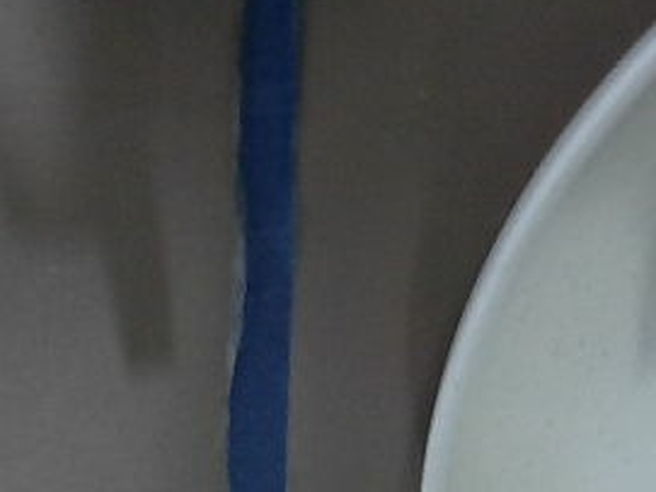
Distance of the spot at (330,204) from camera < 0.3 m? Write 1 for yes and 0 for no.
1
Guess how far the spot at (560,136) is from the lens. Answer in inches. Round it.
7 in.
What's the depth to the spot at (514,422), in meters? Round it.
0.19 m.
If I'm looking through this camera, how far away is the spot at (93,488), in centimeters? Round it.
19 cm.
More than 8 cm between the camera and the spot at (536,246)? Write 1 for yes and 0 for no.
1
